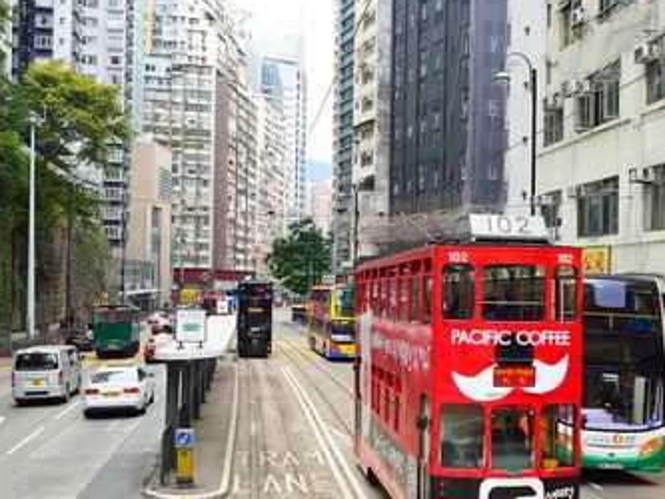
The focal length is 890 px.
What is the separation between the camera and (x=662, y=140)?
22.8 meters

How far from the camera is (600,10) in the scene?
27.7 metres

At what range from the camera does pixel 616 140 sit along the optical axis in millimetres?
25661

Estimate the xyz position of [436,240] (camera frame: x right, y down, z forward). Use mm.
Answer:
(1346, -112, 11532)

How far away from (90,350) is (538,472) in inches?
1875

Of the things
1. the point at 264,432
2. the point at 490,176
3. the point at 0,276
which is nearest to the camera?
the point at 264,432

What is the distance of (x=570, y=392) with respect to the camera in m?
10.1

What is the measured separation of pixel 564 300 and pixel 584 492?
8.13 m

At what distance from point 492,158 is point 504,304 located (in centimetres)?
5452

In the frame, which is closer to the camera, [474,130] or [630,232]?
[630,232]

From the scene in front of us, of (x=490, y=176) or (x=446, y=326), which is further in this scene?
(x=490, y=176)

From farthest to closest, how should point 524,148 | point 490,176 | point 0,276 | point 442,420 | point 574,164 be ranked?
point 490,176 > point 0,276 > point 524,148 > point 574,164 > point 442,420

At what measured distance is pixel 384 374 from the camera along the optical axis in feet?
45.4

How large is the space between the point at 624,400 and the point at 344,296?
2779cm

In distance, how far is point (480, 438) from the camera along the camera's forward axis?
9.98 metres

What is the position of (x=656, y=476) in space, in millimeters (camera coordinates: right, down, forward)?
(6923, 4853, 18850)

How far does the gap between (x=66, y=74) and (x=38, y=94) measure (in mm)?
2438

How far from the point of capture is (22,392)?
92.0 ft

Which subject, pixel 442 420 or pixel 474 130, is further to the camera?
pixel 474 130

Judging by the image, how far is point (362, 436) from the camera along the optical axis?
16905 millimetres

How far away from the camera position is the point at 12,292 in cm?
5788

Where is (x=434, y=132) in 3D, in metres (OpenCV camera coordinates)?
(8.01, -9.16, 70.40)

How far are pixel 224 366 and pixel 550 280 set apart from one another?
35.1m
